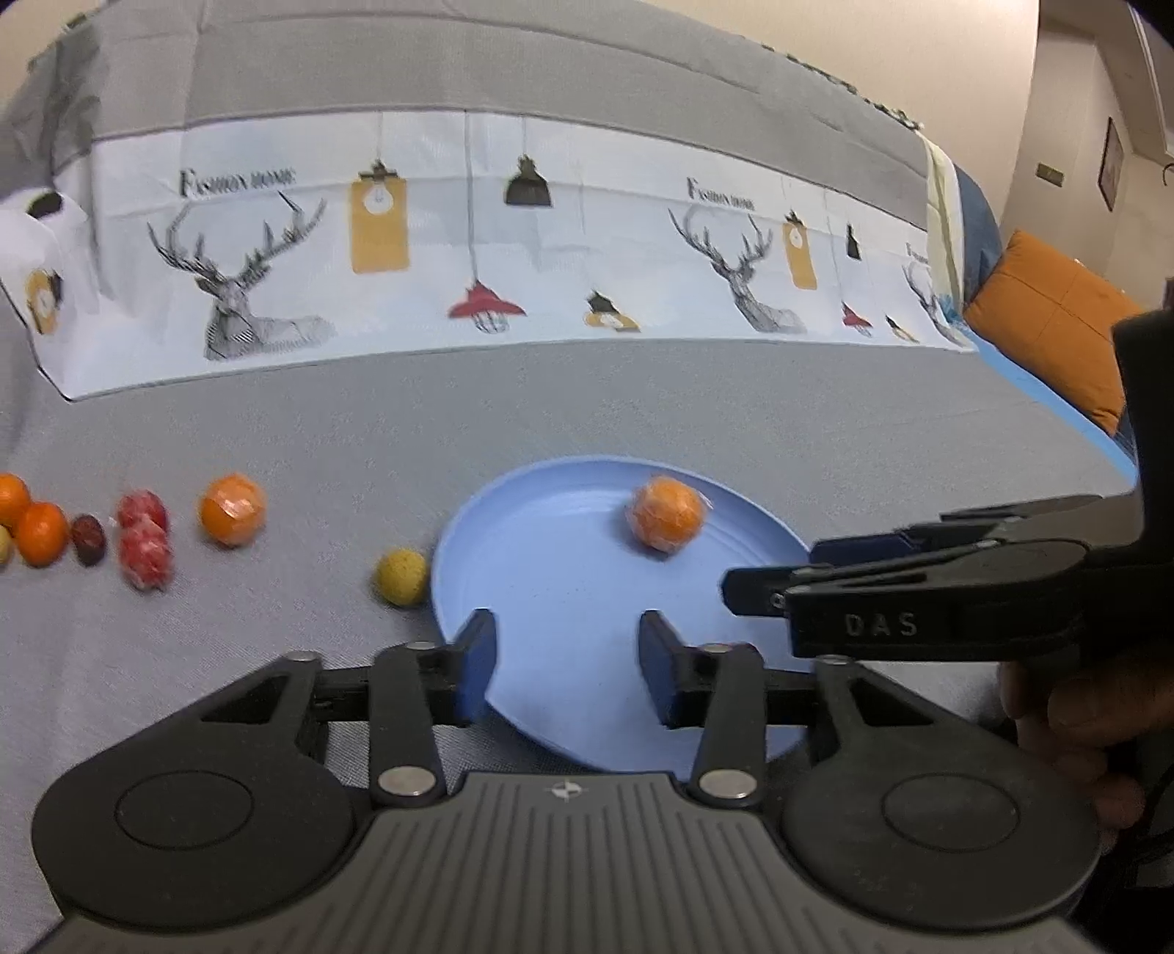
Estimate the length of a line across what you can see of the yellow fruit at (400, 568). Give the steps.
True span ≈ 2.8 cm
Edge pixels: (397, 607), (403, 548)
Span in pixels = √((403 − 397)² + (607 − 548)²) = 59 px
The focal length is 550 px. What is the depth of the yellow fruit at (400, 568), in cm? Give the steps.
Distance = focal length × true span ÷ span in pixels = 550 × 2.8 ÷ 59 = 26.1 cm
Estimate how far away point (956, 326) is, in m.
1.04
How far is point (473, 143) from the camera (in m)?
0.51
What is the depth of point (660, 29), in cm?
55.4
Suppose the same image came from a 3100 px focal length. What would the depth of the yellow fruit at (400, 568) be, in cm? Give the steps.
Distance = focal length × true span ÷ span in pixels = 3100 × 2.8 ÷ 59 = 147.1 cm
